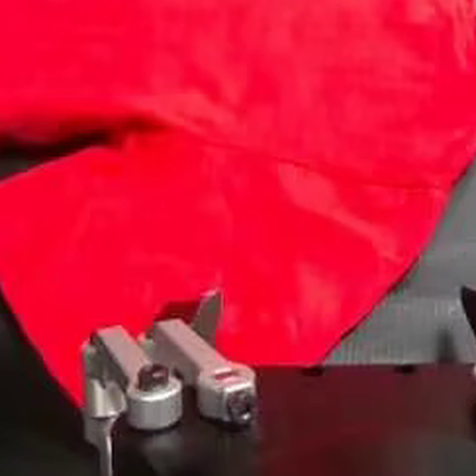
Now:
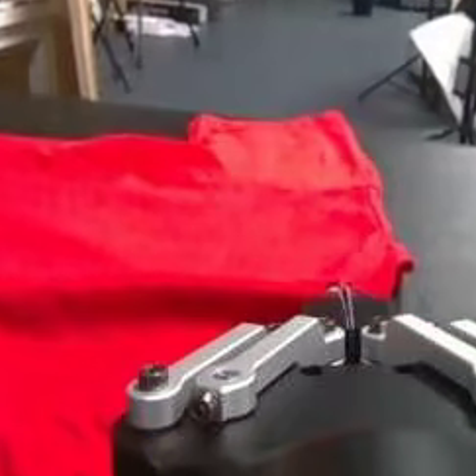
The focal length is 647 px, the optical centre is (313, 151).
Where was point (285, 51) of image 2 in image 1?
out of view
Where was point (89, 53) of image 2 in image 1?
out of view
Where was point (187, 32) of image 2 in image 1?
out of view
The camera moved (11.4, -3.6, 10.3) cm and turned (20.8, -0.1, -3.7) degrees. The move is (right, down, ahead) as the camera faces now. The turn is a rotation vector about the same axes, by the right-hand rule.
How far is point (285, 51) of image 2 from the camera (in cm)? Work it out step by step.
Match in image 1: out of view, so can't triangulate
Depth by eye ≈ 431.3 cm
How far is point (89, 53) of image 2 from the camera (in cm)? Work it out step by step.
Match in image 1: out of view, so can't triangulate
Depth by eye ≈ 115.8 cm
